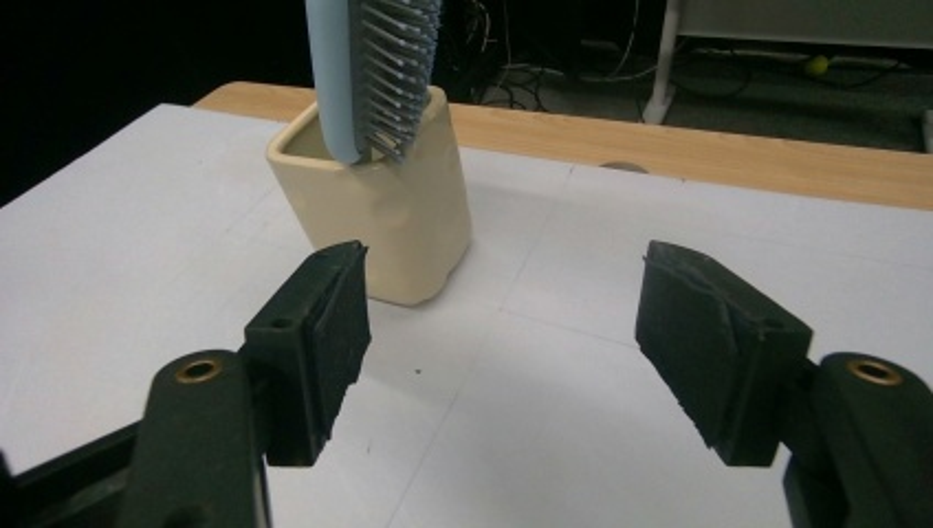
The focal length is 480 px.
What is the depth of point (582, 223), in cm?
32.5
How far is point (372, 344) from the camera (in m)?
0.28
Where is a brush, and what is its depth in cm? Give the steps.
Position in the image: (368, 71)
Edge pixels: (315, 82), (430, 82)
Span in pixels = 430 − 315 = 115 px
Physical span ≈ 4.3 cm
Depth = focal length × physical span ÷ span in pixels = 480 × 4.3 ÷ 115 = 17.9 cm
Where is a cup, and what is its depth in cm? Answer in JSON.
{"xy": [379, 207], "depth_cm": 23.3}
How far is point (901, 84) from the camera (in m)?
1.48
